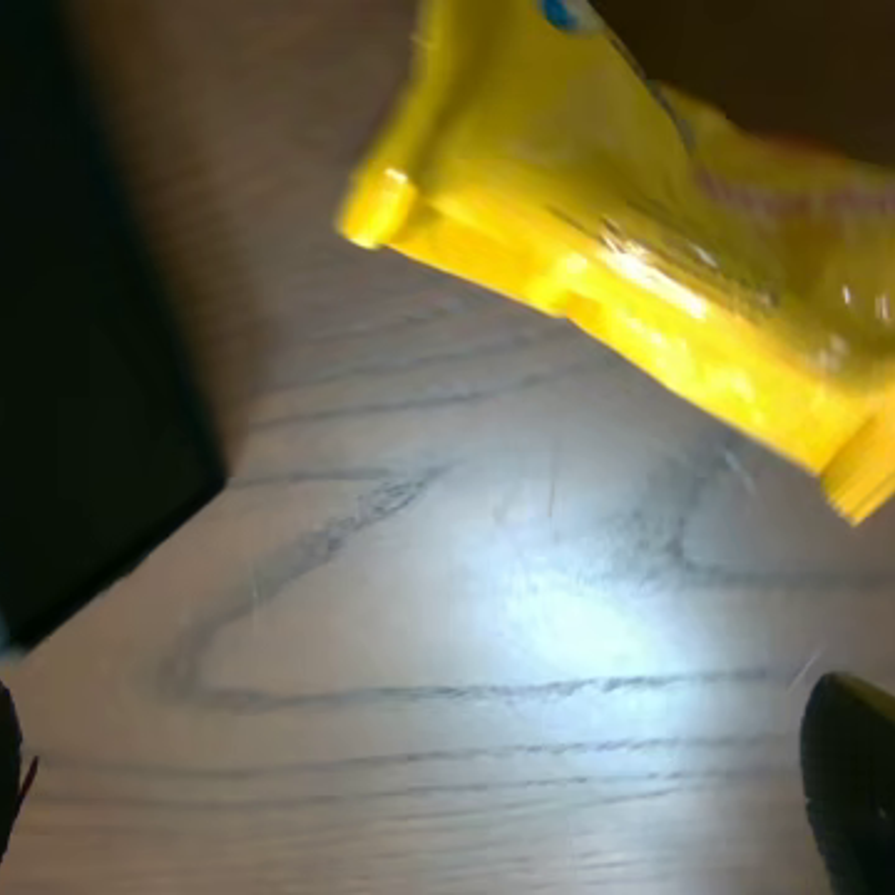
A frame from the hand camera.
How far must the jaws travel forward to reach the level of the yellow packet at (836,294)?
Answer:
5.3 centimetres
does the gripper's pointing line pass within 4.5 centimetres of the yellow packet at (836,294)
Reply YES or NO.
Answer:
NO
